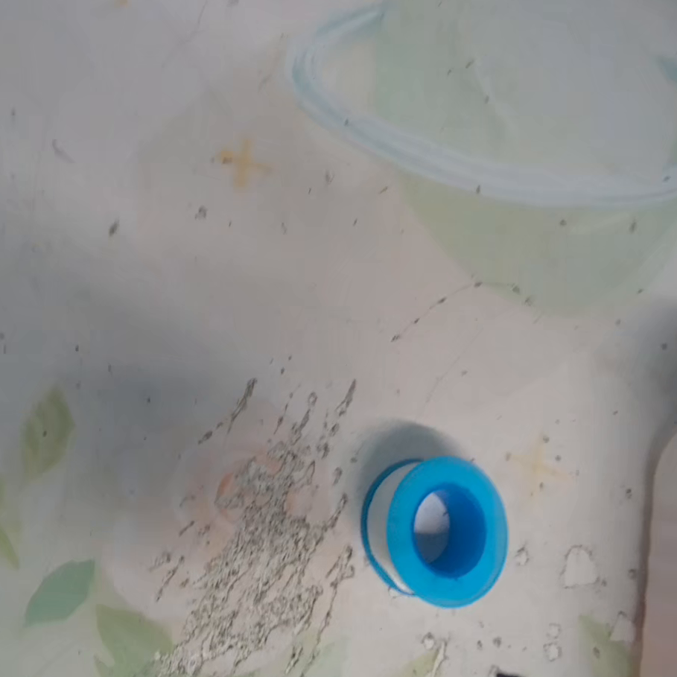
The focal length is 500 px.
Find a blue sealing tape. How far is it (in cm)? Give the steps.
Position in the image: (456, 574)
Edge pixels: (363, 539), (507, 527)
Apparent span = √((507 - 363)² + (539 - 527)²) = 144 px
True span ≈ 5.8 cm
Distance = focal length · true span / apparent span = 500 · 5.8 / 144 = 20.1 cm
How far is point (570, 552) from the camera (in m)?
0.234
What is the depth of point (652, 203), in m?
0.276
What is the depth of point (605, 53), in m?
0.282
